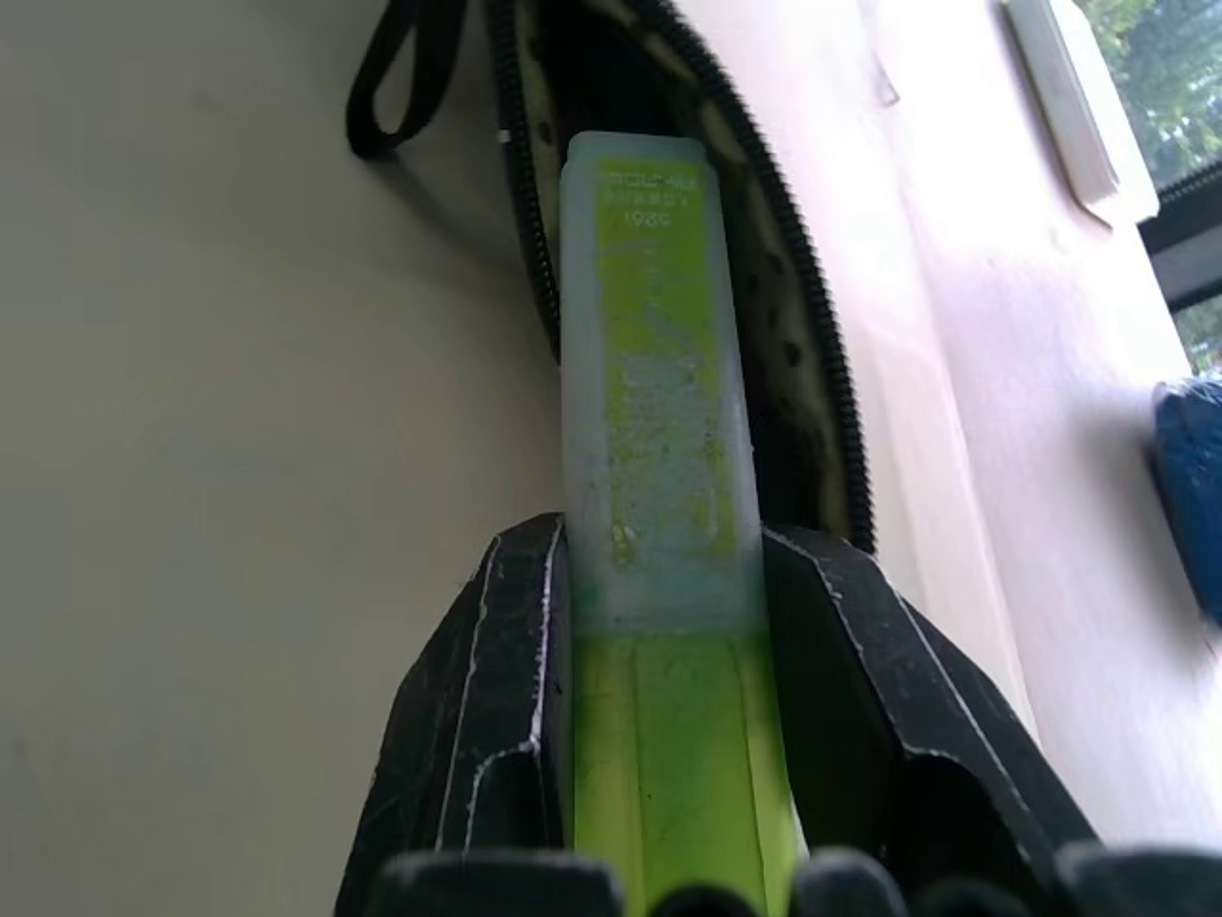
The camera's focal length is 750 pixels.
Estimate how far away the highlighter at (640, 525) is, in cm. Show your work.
Real span ≈ 2.4 cm
Edges: (566, 527), (758, 522)
Span in pixels = √((758 - 566)² + (527 - 522)²) = 192 px
Distance = focal length × real span / span in pixels = 750 × 2.4 / 192 = 9.4 cm
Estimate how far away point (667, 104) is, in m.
0.12
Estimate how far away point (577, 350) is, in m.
0.10
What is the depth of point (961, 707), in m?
0.06
